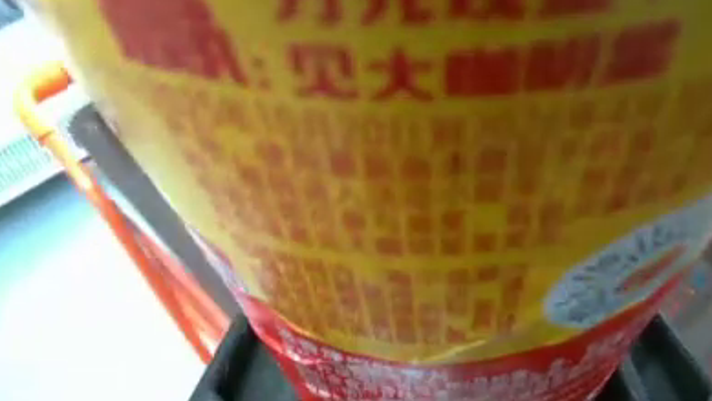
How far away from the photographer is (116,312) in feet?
5.444

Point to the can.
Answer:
(443, 196)

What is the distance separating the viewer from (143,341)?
5.238 feet

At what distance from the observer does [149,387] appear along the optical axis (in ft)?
4.984

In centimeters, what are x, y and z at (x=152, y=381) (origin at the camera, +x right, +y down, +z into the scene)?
(-51.5, 46.1, 152.5)

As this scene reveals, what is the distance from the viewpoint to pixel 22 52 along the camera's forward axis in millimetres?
1472

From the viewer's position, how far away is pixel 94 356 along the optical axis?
158.6 cm

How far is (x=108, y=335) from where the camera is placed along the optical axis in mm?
1619

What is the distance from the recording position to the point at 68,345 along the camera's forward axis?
1.613 metres

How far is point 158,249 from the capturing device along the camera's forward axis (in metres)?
0.488
